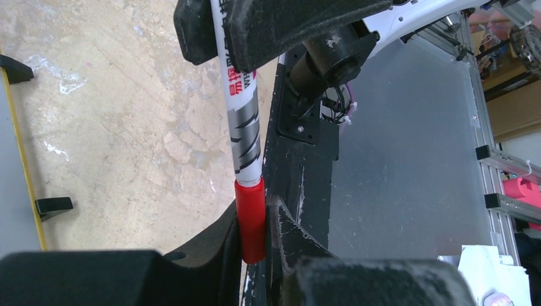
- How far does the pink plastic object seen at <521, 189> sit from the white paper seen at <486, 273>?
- 10.7 inches.
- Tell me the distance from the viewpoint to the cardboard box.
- 78.2 inches.
